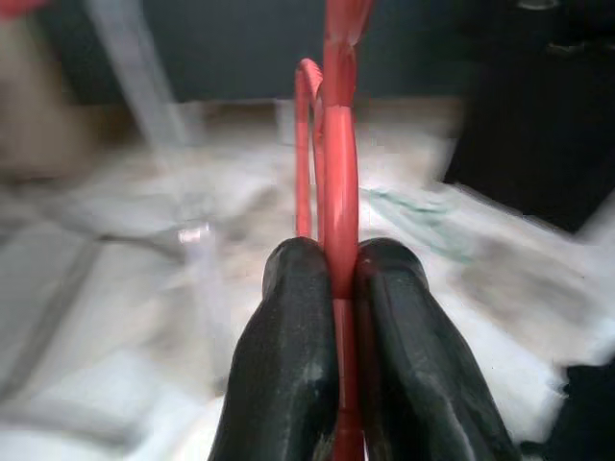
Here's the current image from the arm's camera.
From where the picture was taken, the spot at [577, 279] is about 94 centimeters away.
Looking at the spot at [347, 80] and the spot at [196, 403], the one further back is the spot at [196, 403].
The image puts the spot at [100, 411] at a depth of 77 centimeters.
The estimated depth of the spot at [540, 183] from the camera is 83 centimeters.
